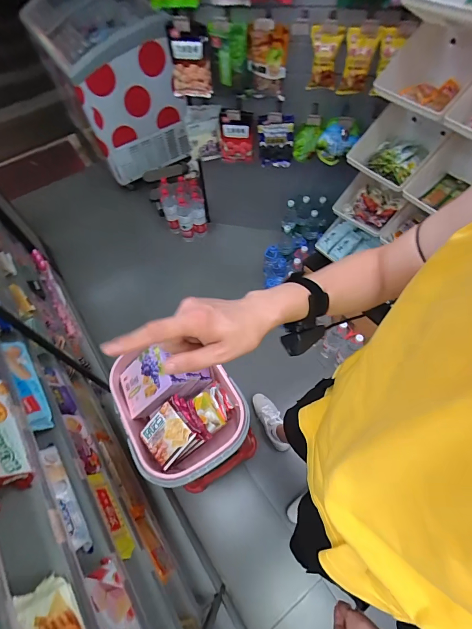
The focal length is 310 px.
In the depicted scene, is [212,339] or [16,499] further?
[16,499]

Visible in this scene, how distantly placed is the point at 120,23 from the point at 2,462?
226.1 centimetres

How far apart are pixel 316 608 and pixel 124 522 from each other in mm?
913

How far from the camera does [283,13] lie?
1.10 metres

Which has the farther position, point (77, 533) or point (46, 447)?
point (46, 447)

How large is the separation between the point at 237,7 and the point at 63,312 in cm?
146.5

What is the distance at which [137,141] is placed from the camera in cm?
201.1

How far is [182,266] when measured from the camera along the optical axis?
7.157ft

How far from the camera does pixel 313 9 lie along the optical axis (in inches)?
50.65

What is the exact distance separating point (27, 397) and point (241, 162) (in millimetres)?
1403

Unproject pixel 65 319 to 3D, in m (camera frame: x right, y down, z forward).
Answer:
(-0.840, 0.022, 1.550)

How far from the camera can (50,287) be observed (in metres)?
1.64

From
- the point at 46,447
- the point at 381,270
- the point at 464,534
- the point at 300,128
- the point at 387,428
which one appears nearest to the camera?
the point at 464,534

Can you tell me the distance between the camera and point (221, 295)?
7.831ft

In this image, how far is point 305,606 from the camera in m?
1.20

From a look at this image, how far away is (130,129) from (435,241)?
204.8 centimetres

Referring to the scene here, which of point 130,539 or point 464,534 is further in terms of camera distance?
point 130,539

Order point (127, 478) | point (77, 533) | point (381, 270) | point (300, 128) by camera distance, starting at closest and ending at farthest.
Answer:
point (381, 270)
point (77, 533)
point (127, 478)
point (300, 128)

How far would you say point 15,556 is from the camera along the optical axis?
1.693 ft

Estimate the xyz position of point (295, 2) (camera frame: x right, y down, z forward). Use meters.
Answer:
(0.219, -1.147, 1.157)

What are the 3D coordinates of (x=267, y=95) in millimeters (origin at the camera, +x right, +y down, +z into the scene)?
(142, -981, 1414)

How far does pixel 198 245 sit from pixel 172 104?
2.855 feet

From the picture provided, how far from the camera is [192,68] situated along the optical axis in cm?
123.7
